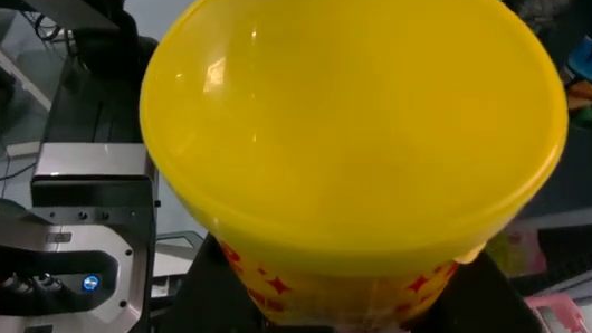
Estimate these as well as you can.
Input: Please report the distance between the lens and the point at 17,190.
Output: about 1523mm
Input: Compare the depth of the point at 546,6 and the point at 551,281. Which is farther?
Output: the point at 551,281
Input: How distant is the point at 536,284 from the point at 551,281?
Output: about 21mm
